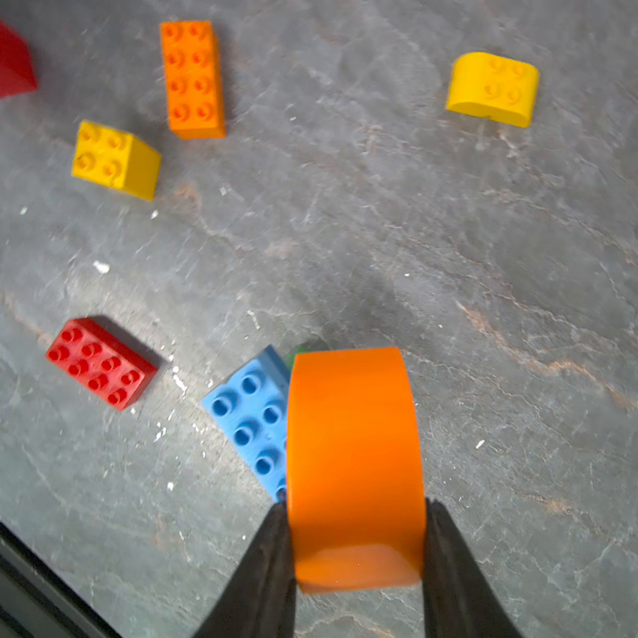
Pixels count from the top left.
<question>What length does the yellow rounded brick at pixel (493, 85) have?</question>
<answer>6.1 cm</answer>
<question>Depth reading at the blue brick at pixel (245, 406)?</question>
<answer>16.6 cm</answer>
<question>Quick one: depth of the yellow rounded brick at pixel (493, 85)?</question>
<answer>24.7 cm</answer>
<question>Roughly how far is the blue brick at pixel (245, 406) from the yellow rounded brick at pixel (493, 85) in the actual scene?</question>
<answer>25.2 cm</answer>
